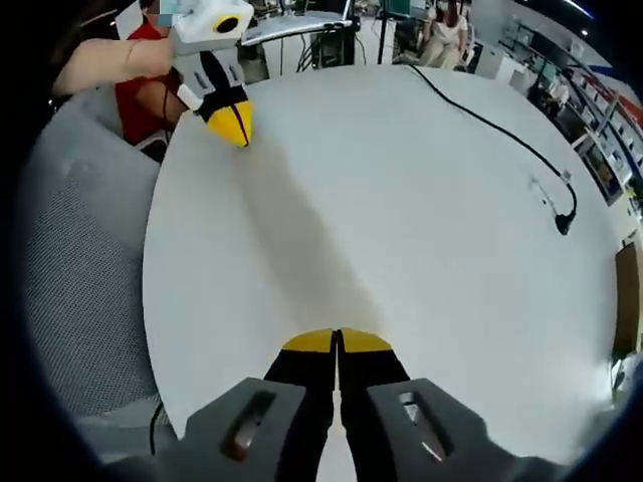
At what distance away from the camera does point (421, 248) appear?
189 mm

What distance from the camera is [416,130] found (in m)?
0.271

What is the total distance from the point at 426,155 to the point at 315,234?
0.179m

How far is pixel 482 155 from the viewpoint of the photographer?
0.253m

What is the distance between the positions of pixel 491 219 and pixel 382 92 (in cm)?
29.2

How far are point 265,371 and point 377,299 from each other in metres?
0.113

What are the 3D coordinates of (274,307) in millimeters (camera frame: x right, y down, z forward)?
(-49, 62, 169)

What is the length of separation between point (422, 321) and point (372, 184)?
0.148 meters

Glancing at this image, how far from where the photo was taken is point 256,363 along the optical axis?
147 millimetres

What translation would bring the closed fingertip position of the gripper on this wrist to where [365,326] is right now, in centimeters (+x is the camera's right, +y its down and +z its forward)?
(1.5, 2.0, 3.3)

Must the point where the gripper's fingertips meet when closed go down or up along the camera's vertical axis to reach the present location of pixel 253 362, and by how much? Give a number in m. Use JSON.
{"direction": "down", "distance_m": 0.052}

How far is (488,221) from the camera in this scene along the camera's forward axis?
201mm

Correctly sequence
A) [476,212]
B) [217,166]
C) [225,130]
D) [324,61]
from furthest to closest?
1. [324,61]
2. [217,166]
3. [476,212]
4. [225,130]

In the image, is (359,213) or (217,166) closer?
(359,213)

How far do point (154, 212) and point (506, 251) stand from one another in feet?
1.506

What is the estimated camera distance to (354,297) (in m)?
0.172

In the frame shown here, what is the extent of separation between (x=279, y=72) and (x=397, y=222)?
83.45 inches

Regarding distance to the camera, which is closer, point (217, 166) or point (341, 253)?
point (341, 253)

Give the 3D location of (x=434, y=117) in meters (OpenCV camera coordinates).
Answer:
(0.172, -0.197, 0.290)

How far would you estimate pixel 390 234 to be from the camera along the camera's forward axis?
0.197m

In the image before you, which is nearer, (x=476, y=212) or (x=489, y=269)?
(x=489, y=269)

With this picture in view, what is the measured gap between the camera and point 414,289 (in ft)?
0.566

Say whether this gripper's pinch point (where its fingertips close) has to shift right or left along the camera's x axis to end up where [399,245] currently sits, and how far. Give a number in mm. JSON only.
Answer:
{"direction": "right", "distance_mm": 51}

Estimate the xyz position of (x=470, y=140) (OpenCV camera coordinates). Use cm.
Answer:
(22.4, -15.4, 26.7)

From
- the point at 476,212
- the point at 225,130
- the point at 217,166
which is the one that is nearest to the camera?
the point at 225,130

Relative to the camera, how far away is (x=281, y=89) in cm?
34.4

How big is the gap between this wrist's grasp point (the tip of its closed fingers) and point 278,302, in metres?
0.072
